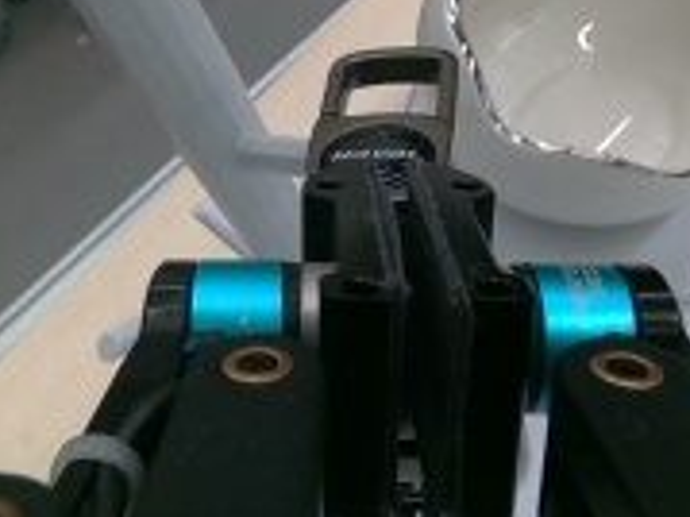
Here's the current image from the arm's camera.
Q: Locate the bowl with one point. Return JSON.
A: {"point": [572, 183]}
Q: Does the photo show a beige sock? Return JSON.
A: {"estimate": false}
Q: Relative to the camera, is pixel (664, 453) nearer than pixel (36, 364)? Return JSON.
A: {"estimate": true}
